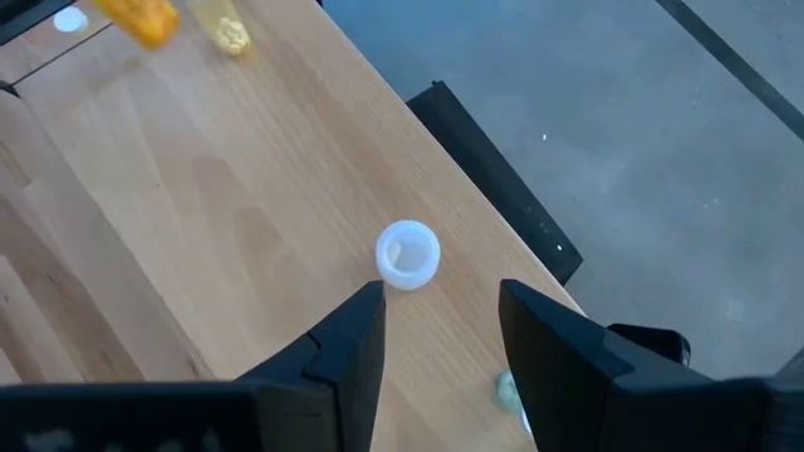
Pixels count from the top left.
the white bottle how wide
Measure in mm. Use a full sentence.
The real width of the white bottle is roughly 32mm.
